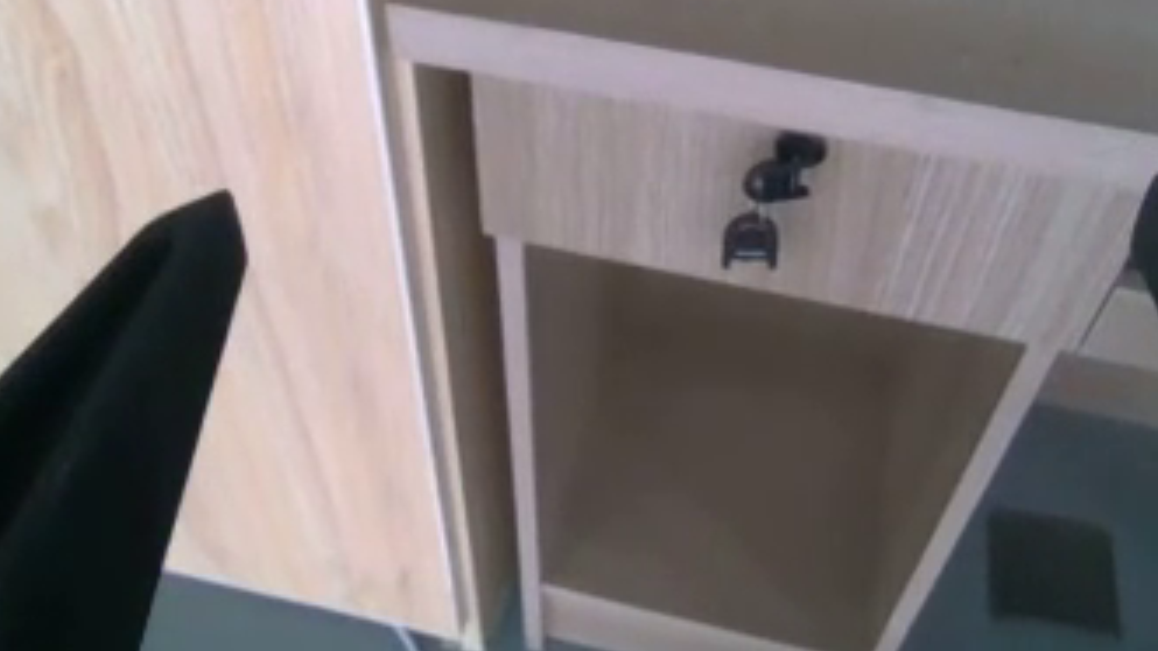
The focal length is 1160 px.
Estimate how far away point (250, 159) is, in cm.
55.7
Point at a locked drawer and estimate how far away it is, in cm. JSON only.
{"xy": [970, 246], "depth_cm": 50.8}
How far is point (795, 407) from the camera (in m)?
1.03
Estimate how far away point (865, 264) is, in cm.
53.2
